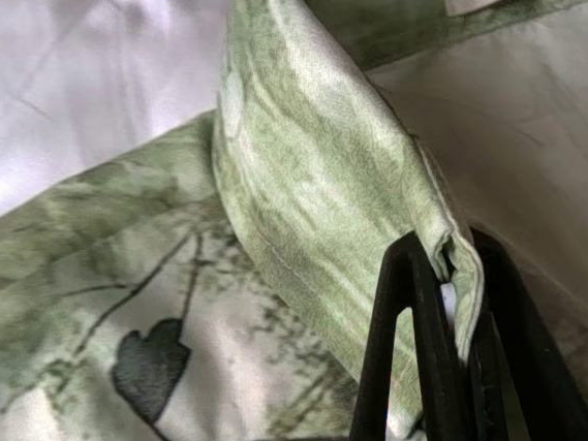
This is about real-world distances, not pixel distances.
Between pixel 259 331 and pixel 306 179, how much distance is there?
37 millimetres

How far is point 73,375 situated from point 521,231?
0.110 metres

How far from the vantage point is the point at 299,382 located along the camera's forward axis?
0.476 feet

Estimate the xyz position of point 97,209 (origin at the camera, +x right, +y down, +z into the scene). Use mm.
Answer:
(-47, -2, 170)

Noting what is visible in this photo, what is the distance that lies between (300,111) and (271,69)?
0.043 feet

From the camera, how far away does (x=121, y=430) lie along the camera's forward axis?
14.3 centimetres

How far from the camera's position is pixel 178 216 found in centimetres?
17.1

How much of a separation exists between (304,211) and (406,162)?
3.3 cm

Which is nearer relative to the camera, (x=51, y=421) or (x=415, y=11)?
(x=51, y=421)

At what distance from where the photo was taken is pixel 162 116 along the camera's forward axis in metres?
0.190

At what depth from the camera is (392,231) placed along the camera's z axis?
123mm

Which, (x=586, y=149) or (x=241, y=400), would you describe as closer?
(x=241, y=400)

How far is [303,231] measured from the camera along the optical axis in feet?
0.472

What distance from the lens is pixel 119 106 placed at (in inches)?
7.55

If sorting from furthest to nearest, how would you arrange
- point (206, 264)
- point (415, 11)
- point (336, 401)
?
point (415, 11) → point (206, 264) → point (336, 401)

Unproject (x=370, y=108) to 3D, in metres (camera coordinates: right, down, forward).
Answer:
(0.014, -0.020, 0.124)

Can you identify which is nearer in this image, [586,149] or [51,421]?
[51,421]

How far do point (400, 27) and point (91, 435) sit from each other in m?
0.136

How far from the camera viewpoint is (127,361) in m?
0.152

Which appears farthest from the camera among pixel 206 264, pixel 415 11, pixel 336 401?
pixel 415 11

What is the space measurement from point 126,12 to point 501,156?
4.74 inches

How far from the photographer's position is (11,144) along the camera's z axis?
0.186 m

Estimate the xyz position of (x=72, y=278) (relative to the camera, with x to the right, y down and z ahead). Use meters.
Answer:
(-0.050, 0.014, 0.158)
